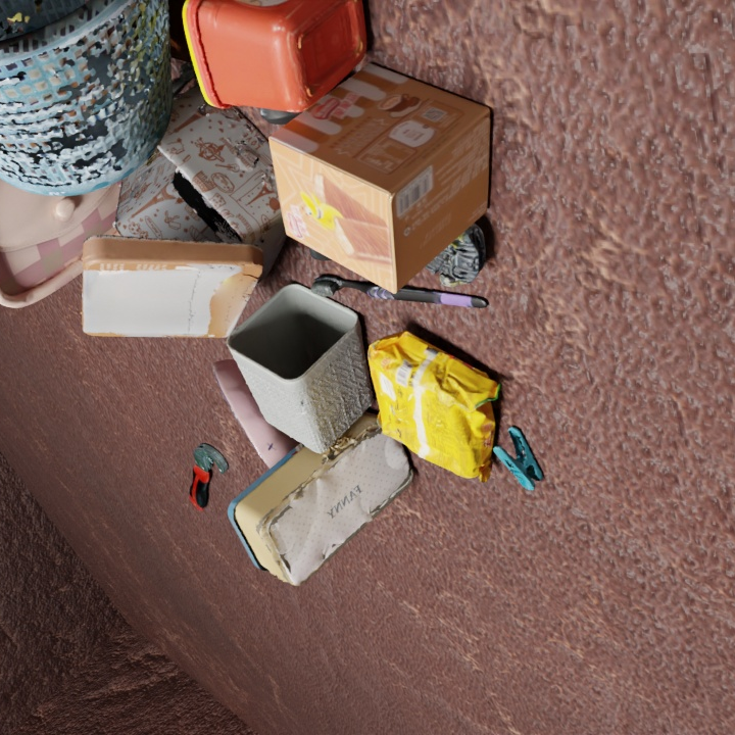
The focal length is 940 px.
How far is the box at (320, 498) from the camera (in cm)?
86.2
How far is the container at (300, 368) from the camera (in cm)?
83.0
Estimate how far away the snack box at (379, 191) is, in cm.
56.6
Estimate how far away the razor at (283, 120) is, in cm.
66.2
